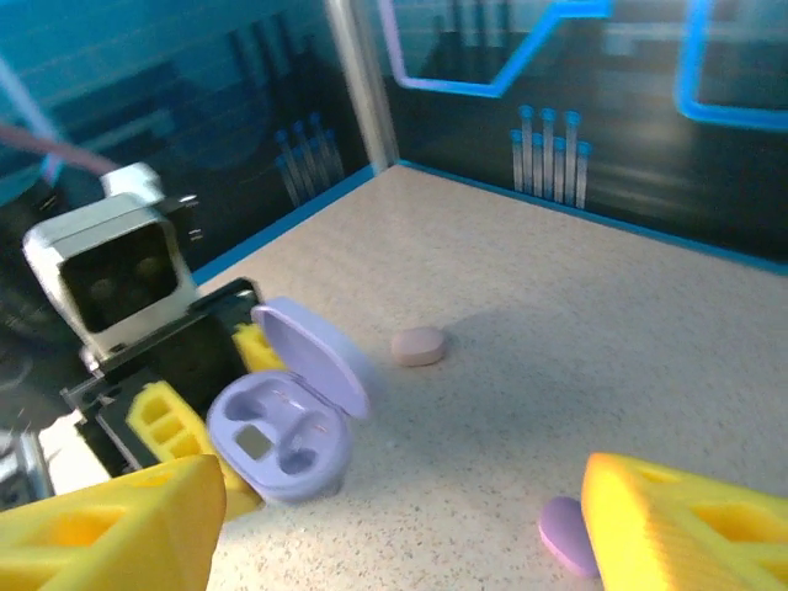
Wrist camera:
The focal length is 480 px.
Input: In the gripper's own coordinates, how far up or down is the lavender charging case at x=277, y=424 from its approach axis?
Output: 4.8 centimeters down
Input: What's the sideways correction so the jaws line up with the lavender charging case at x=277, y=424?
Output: 4.5 centimeters left
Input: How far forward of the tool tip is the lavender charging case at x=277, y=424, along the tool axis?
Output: 7.1 centimeters
